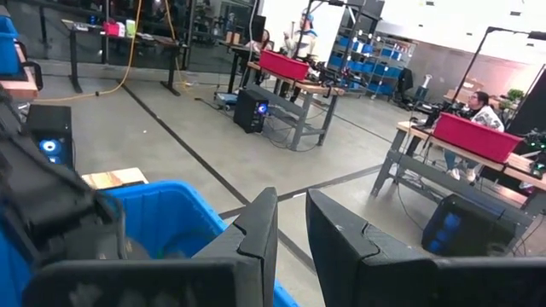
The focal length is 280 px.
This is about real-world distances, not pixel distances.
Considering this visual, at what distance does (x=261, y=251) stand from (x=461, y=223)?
264.5 cm

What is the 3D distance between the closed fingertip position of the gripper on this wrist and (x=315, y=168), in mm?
3273

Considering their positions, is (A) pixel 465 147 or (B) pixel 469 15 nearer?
(A) pixel 465 147

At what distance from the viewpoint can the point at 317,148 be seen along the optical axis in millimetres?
3925

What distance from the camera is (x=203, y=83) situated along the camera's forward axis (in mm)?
5567

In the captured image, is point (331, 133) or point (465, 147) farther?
point (331, 133)

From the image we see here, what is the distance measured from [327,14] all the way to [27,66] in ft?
12.38

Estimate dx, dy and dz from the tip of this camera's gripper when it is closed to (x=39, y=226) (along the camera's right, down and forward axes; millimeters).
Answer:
(-218, 49, 138)

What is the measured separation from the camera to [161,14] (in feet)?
14.84

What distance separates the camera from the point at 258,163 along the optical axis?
3099 millimetres

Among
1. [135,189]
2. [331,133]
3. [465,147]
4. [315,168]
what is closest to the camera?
[135,189]

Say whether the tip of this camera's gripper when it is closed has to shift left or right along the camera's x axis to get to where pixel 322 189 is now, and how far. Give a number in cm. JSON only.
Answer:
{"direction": "right", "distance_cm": 53.3}

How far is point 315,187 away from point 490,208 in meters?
1.48

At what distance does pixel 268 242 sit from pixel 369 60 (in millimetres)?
6799

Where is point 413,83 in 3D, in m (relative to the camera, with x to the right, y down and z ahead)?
(2.998, -1.435, 5.842)

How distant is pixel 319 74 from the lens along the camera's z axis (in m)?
3.76

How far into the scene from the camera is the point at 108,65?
15.161 ft

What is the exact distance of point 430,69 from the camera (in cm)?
556.5

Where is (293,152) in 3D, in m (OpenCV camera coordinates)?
(0.285, 0.012, 3.637)

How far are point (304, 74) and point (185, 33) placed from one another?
2589 mm

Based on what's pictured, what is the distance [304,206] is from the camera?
2.58 meters

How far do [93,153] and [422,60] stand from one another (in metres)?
5.95

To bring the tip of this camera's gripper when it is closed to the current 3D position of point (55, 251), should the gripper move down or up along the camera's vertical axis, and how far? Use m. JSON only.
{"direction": "down", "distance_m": 0.070}

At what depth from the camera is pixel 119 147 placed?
2733mm

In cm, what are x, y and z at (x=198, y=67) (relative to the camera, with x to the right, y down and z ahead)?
(-143.4, -164.5, 548.7)

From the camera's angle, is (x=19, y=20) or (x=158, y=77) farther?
(x=158, y=77)

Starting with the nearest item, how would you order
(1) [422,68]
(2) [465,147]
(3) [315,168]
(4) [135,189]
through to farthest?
(4) [135,189], (2) [465,147], (3) [315,168], (1) [422,68]
